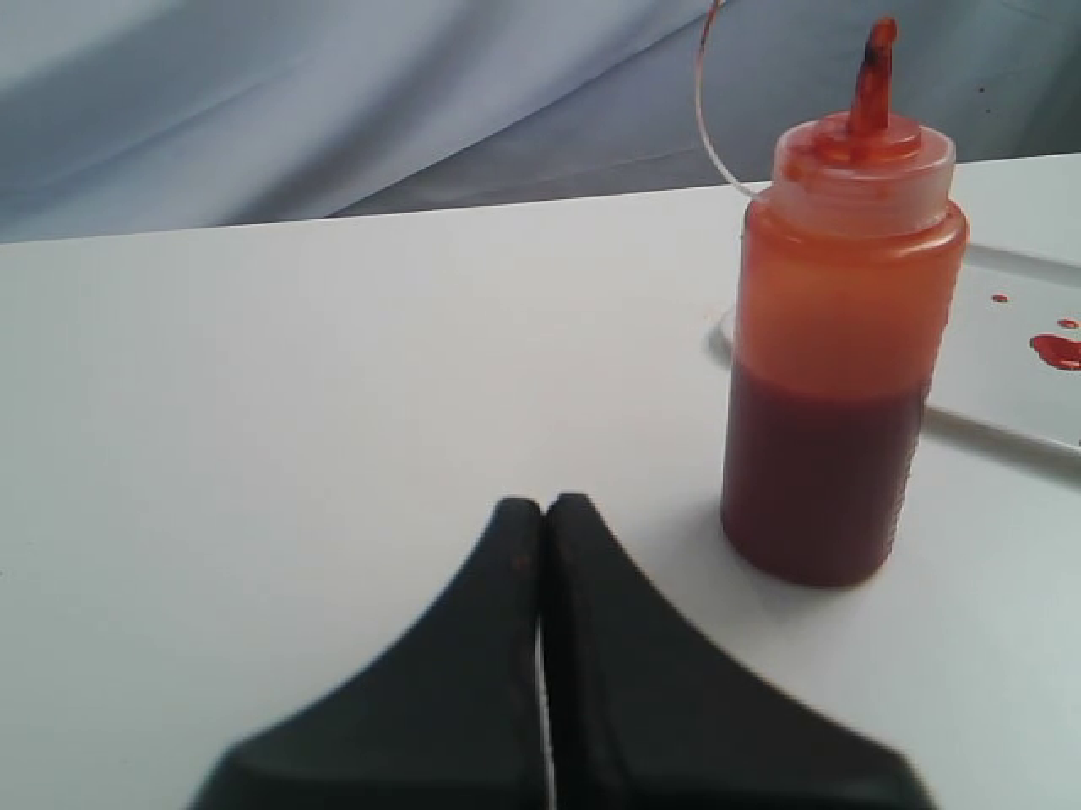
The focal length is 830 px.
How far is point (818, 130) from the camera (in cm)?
27.9
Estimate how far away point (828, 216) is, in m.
0.269
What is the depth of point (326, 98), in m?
1.093
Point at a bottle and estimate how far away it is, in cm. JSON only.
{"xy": [857, 235], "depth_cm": 26.7}
